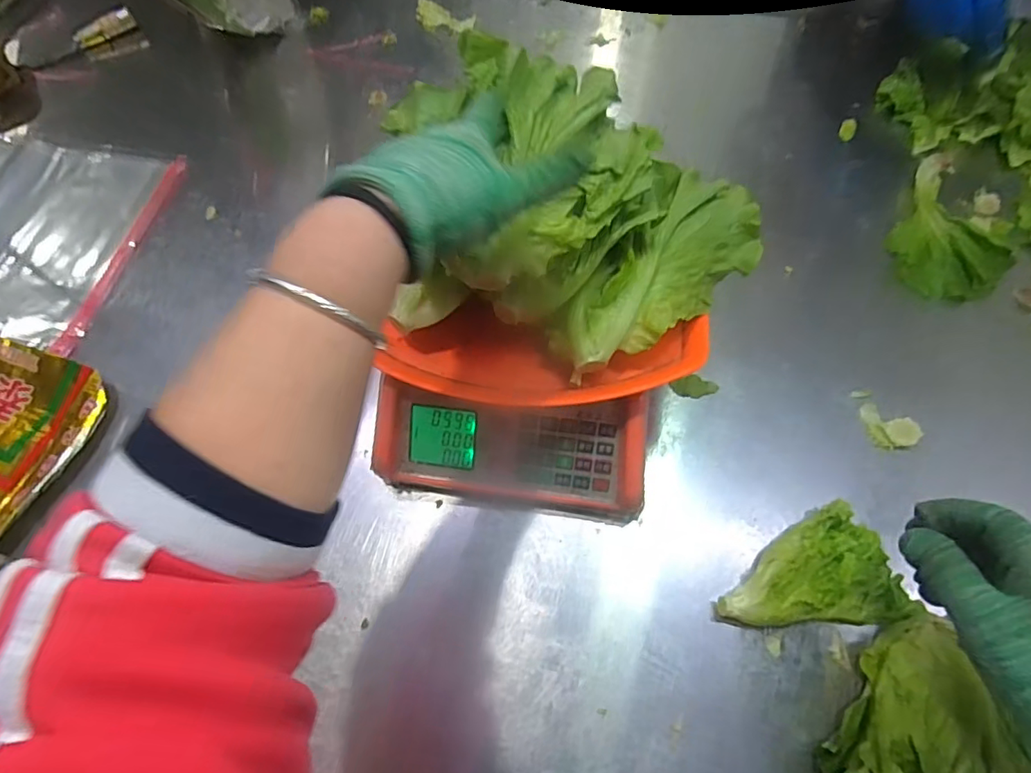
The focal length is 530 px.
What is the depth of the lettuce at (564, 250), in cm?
36.3
